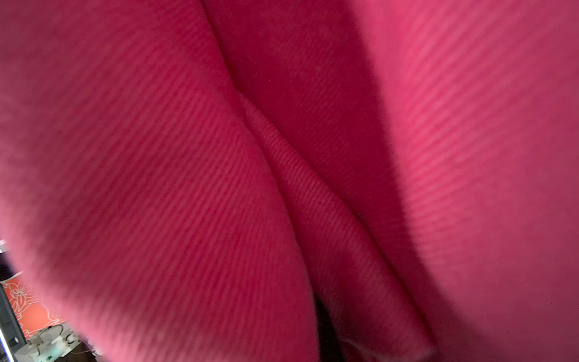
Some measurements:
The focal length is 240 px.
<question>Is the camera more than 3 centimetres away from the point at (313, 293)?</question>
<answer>Yes.</answer>
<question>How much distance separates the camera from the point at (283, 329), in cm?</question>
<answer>6.1</answer>
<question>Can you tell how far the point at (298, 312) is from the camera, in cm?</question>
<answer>6.5</answer>
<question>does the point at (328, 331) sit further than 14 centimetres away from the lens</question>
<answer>No.</answer>
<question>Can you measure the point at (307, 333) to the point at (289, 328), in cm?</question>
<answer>0.6</answer>
